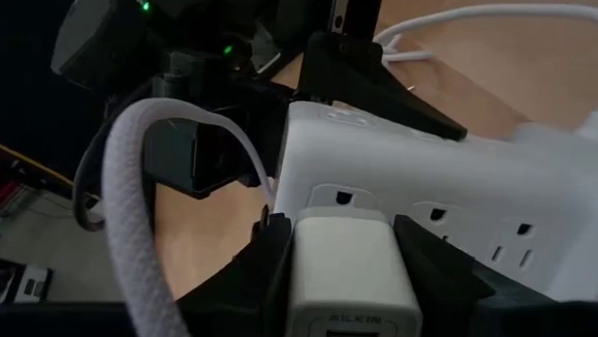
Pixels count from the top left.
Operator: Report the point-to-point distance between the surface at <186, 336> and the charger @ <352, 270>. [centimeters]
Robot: Approximately 4.7 cm.
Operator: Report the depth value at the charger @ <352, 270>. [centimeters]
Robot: About 7.5 cm.
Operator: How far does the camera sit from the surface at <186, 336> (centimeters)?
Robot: 3.5 cm or so.
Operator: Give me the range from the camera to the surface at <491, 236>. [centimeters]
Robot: It's roughly 12.4 cm from the lens.
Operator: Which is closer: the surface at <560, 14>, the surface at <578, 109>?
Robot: the surface at <578, 109>
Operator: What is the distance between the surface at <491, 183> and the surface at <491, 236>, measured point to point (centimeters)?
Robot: The distance is about 2.1 cm.
